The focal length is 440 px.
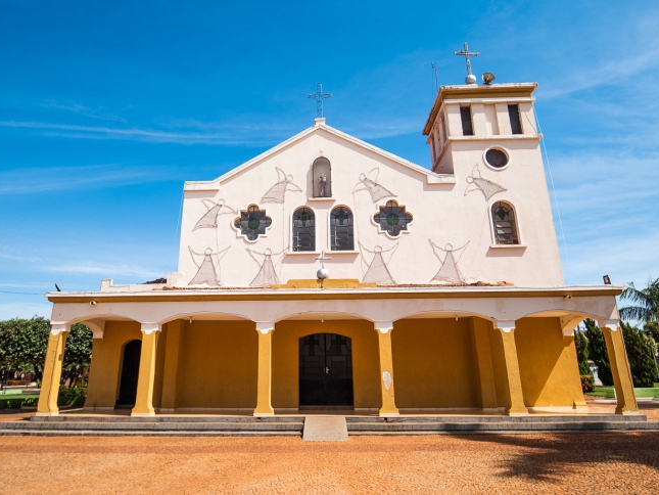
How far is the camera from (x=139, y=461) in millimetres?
8601

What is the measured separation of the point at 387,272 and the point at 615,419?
7.71 m

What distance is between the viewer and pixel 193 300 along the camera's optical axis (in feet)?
43.2

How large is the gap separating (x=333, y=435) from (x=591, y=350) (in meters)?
27.6

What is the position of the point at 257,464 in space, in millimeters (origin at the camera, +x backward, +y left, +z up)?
(-8196, 1334, -4053)

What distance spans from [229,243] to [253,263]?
1220 millimetres

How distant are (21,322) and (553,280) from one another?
87.1ft

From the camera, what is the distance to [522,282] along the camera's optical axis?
15460 millimetres

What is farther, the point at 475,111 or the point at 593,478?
the point at 475,111

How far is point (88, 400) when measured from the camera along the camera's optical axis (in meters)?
15.1

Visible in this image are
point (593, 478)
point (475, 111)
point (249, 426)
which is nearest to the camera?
point (593, 478)

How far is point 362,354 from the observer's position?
48.3 feet

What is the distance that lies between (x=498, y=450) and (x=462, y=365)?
18.9ft

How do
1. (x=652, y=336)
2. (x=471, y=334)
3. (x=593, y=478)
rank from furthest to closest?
(x=652, y=336), (x=471, y=334), (x=593, y=478)

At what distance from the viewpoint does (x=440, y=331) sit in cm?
1502

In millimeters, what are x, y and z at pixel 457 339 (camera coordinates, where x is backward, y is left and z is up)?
(-14990, -4374, -3130)

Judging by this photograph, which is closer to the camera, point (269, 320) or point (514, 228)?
point (269, 320)

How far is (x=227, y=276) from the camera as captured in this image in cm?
1576

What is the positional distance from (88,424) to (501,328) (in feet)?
38.2

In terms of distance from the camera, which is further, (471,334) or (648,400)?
(648,400)

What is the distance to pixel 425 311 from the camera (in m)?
12.9

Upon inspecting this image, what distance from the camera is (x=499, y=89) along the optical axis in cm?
1769

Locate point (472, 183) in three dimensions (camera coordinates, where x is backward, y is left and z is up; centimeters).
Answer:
(-1681, -550, 245)
